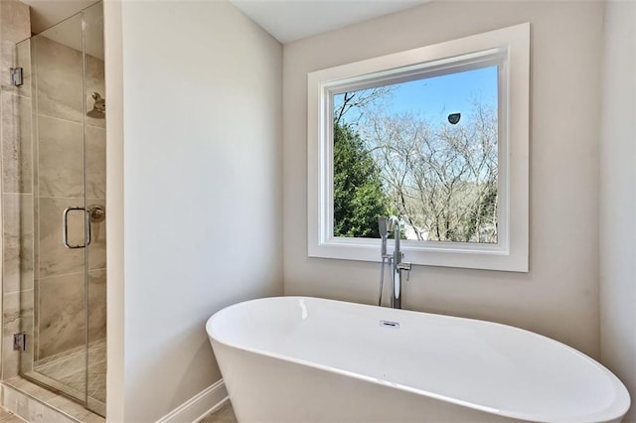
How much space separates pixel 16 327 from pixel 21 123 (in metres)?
1.24

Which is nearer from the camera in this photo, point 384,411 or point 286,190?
point 384,411

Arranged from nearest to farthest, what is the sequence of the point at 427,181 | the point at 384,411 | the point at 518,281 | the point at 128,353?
the point at 384,411
the point at 128,353
the point at 518,281
the point at 427,181

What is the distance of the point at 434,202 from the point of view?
218 cm

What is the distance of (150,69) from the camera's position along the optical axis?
5.08ft

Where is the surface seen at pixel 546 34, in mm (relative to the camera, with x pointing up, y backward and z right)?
(965, -1723, 1241)

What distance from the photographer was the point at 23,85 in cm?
193

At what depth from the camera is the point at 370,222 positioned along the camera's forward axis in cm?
238

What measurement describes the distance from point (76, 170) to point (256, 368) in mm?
1601

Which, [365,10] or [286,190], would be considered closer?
[365,10]

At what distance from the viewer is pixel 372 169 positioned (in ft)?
7.83

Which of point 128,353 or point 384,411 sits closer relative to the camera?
point 384,411

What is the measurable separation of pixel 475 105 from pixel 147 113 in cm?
192

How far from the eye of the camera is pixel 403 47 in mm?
2100

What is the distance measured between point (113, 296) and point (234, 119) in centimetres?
123

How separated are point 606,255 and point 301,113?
2033 millimetres

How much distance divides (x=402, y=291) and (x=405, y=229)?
16.9 inches

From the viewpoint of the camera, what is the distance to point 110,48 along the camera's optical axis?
1447 millimetres

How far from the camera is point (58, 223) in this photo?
6.83 feet

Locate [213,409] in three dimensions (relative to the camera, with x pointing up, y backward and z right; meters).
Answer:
(-1.17, -1.87, -0.62)

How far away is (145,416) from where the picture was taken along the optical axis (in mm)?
1519

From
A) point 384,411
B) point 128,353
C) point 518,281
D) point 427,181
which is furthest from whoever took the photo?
point 427,181

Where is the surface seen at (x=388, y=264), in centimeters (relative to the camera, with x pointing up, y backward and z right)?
(-35, -211, 47)
